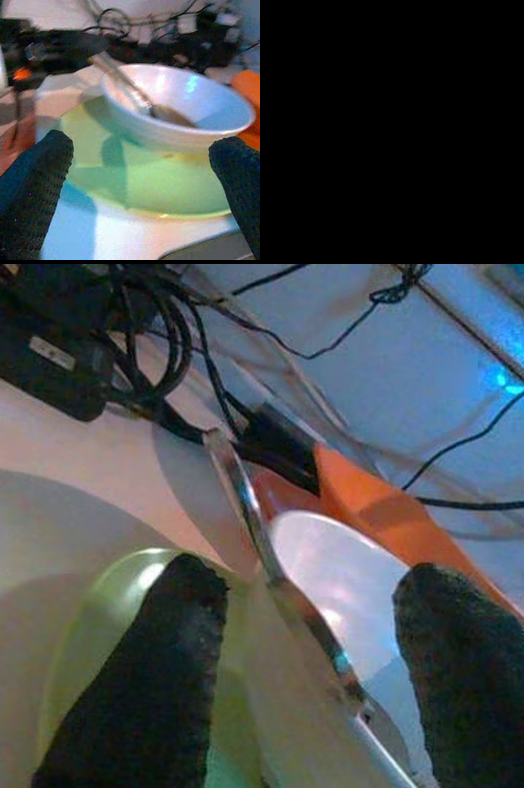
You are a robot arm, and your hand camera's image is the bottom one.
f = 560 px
Of pixel (305, 529) and pixel (484, 609), the one nearer the lens is pixel (484, 609).
Pixel (484, 609) lies at a distance from pixel (34, 449) of about 23.9 cm.
Pixel (305, 529) and pixel (11, 601) are 10.6 cm apart.
Seen from the camera, pixel (438, 468) lies at a depth of 53.2 cm.
Between pixel (11, 601) and pixel (34, 449), the one that comes first in depth is pixel (11, 601).
